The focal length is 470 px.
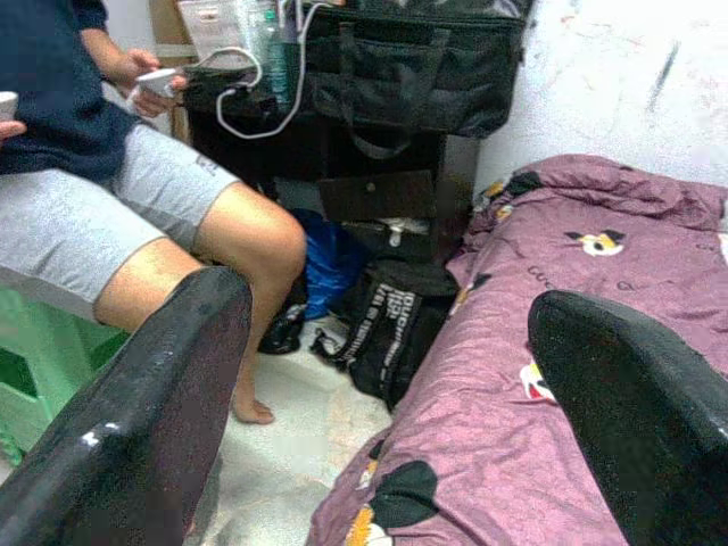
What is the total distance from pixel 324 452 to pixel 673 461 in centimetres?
107.0

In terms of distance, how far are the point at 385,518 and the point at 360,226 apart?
2.530ft

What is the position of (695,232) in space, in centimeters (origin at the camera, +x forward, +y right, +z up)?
(105.5, 75.6, 8.3)

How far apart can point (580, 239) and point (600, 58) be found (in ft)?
1.566

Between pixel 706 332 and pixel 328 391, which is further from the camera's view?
pixel 328 391

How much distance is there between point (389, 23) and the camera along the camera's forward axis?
0.894 metres

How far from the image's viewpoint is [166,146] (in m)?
0.807

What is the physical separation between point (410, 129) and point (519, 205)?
1.432 feet

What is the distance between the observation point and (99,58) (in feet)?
2.512

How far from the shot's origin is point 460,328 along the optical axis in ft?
2.602

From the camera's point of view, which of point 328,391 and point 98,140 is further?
point 328,391

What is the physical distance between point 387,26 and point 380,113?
6.33 inches

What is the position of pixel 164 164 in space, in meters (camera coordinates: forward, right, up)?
(0.786, -0.344, 0.179)

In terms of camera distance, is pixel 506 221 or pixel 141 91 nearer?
pixel 141 91

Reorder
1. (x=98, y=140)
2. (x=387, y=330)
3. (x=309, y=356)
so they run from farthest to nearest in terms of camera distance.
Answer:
(x=309, y=356)
(x=387, y=330)
(x=98, y=140)

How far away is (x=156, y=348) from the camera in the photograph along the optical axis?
66mm

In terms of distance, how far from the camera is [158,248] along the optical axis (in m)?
0.639

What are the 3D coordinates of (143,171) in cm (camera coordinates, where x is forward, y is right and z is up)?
(77.8, -37.5, 16.5)

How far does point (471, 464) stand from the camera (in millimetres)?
528

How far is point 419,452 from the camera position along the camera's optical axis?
21.97 inches

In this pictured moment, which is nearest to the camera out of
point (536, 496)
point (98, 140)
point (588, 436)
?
point (588, 436)

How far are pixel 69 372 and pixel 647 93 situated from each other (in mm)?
1391

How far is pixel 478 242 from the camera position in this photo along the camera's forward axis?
4.317 feet
